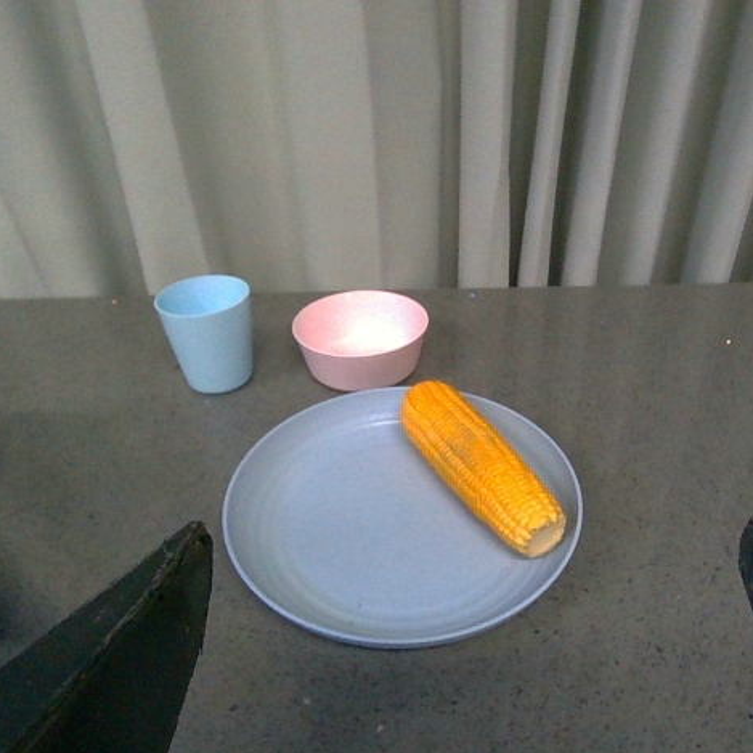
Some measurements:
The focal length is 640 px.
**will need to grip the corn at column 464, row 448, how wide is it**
1.9 inches.

